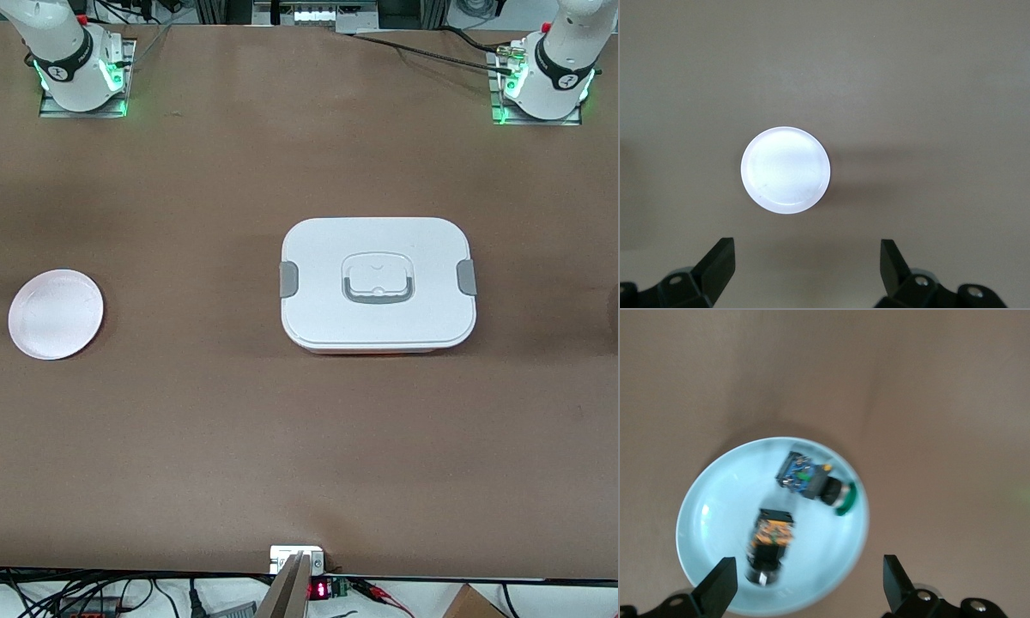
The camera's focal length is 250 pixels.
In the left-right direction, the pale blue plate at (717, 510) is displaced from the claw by 9.4 centimeters to the left.
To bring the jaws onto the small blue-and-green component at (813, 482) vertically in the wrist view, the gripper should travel 4.2 centimeters up.
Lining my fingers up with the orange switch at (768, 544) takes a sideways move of 4.6 centimeters to the left.
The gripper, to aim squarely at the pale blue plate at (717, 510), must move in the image up.
